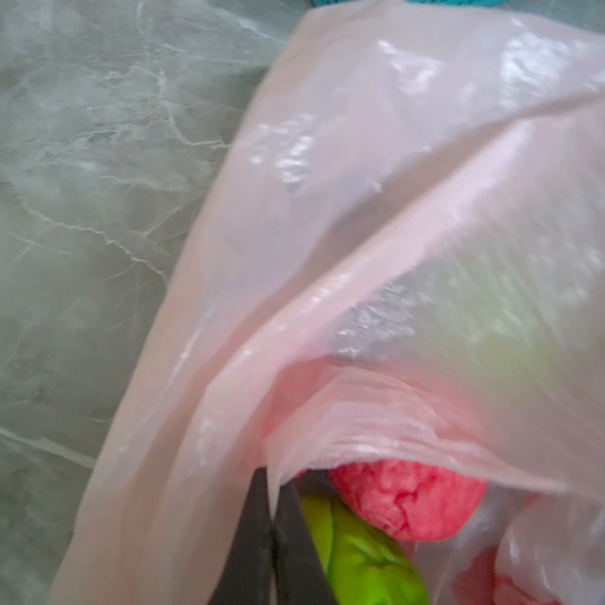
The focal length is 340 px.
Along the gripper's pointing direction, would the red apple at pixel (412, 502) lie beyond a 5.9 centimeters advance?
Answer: No.
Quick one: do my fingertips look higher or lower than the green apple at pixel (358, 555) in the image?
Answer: In the image, the fingertips appear higher than the green apple at pixel (358, 555).
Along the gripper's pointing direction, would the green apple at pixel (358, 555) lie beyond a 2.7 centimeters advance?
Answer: No.
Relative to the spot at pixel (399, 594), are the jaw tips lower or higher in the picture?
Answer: The jaw tips are higher in the picture.
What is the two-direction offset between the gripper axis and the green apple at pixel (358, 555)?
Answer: To center the green apple at pixel (358, 555) on the tool axis, the gripper moves 3.5 centimeters right and 5.6 centimeters down.
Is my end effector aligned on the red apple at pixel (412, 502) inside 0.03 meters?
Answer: No.
